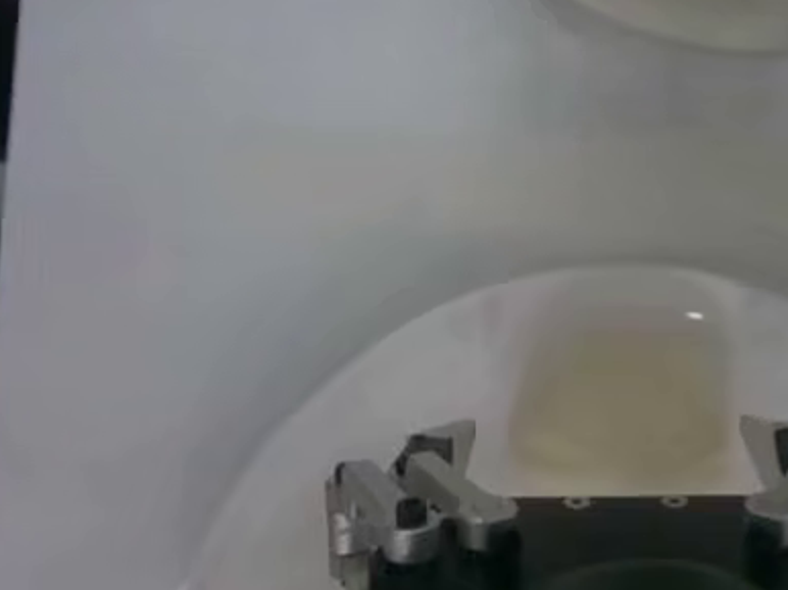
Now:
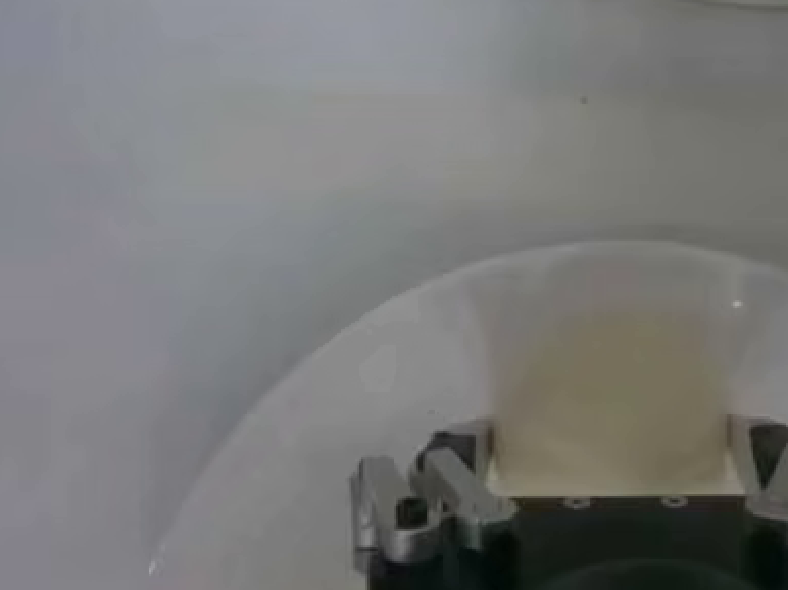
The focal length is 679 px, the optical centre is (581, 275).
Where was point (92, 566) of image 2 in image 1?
[131, 574]
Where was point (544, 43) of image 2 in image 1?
[548, 86]
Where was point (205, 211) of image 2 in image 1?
[238, 241]
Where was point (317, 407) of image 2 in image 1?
[342, 421]
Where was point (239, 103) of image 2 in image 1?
[270, 142]
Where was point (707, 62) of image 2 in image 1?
[697, 101]
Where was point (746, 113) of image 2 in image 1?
[733, 147]
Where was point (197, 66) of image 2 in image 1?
[231, 109]
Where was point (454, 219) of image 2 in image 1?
[467, 247]
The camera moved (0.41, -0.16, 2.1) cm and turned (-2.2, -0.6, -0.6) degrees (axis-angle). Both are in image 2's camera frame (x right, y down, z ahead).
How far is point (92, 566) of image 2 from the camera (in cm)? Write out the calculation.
In image 1: (131, 574)
Lens distortion: small
Corrected for the turn = (131, 574) rotated by (2.2, 0.6, 0.6) degrees = (145, 537)
Shift in x = 145 - 92 = 53 px
Pixels from centre = 145 - 581 = -436 px
Depth = (focal length · move right - pixels from centre · move ahead) / shift = (679 · 0.41 - (-436) · 2.1) / 53 = (278.39 - (-915.6)) / 53 = 1193.99 / 53 = 22.5 cm
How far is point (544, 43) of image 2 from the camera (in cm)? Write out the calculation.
In image 1: (548, 86)
Lens distortion: small
Corrected for the turn = (548, 86) rotated by (2.2, 0.6, 0.6) degrees = (557, 57)
Shift in y = 57 - 43 = 14 px
Pixels from centre = 57 - 275 = -218 px
Depth = (focal length · move down - pixels from centre · move ahead) / shift = (679 · (-0.16) - (-218) · 2.1) / 14 = (-108.64 - (-457.8)) / 14 = 349.16 / 14 = 24.9 cm
